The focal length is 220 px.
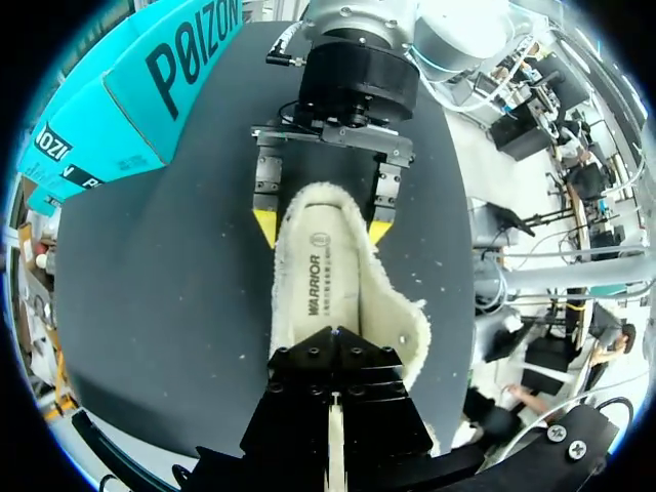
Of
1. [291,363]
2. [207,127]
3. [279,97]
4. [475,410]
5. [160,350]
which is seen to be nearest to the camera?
[291,363]

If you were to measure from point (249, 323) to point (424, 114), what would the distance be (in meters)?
0.391

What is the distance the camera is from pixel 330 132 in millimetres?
147

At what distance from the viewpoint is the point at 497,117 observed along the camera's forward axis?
1185 mm

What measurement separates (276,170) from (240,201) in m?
0.063

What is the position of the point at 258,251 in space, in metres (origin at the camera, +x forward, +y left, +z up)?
(0.199, 0.072, 0.001)

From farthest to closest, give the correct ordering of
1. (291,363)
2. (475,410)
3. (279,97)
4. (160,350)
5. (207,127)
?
(475,410) → (279,97) → (207,127) → (160,350) → (291,363)

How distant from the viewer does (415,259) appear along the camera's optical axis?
0.238m

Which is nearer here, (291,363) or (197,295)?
(291,363)

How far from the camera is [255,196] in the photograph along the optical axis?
0.163 metres

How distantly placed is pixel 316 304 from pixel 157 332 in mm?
176

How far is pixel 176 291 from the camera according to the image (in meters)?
0.172

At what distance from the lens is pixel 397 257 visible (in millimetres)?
232

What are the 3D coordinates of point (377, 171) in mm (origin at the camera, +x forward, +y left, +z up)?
(179, -38, 71)

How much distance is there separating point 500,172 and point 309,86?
83.07 inches

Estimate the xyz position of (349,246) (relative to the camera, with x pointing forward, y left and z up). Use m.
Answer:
(0.190, -0.013, 0.005)

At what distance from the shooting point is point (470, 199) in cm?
84.4

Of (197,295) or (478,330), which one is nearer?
(197,295)

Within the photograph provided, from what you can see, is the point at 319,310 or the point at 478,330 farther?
the point at 478,330

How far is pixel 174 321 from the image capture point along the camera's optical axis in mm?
167

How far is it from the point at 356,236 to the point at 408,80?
0.128 m

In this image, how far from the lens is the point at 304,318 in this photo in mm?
181

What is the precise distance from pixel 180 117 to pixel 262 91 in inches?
4.52
